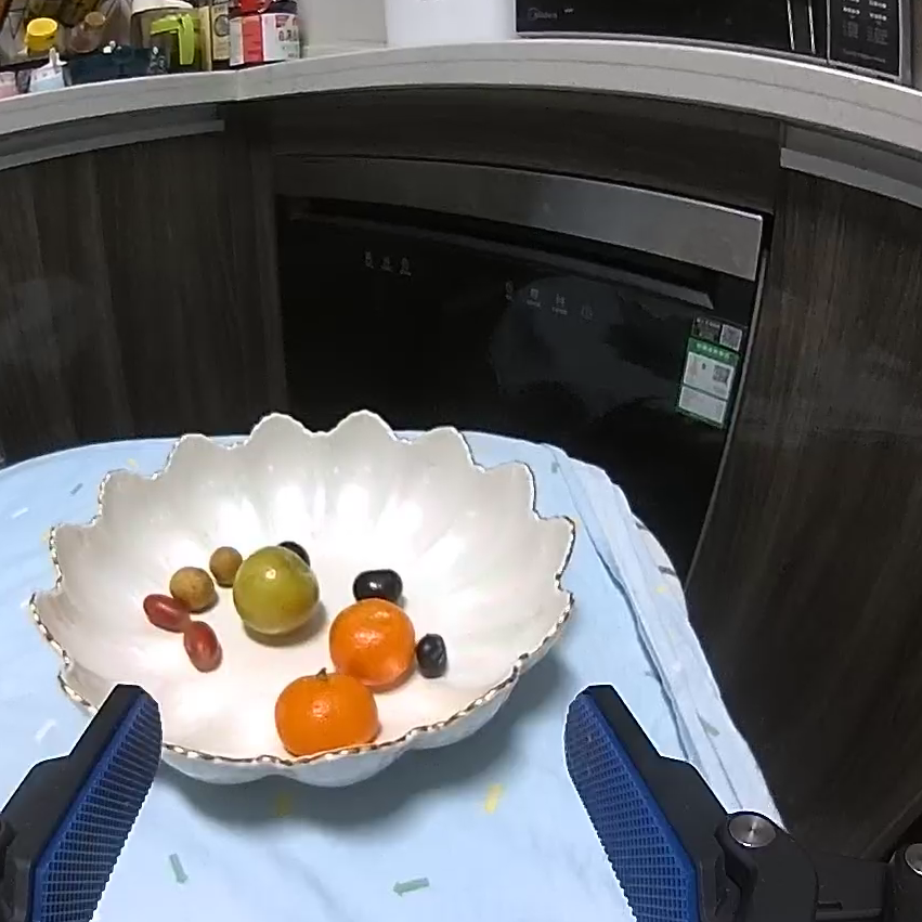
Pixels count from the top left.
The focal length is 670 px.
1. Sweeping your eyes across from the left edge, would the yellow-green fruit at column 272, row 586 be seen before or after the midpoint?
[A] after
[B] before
[B] before
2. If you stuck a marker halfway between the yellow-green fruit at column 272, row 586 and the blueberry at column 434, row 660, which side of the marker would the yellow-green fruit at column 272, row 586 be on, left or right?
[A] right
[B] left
[B] left
